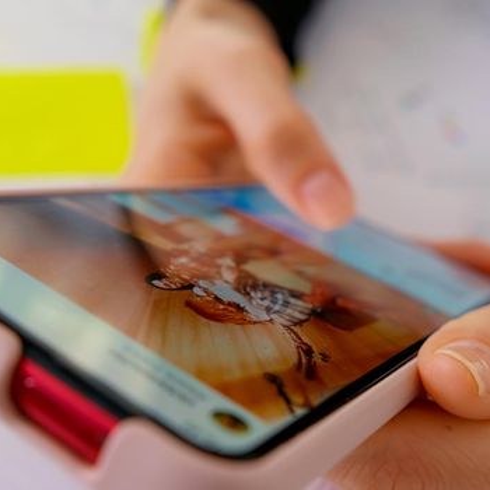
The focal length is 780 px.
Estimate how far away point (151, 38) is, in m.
0.576
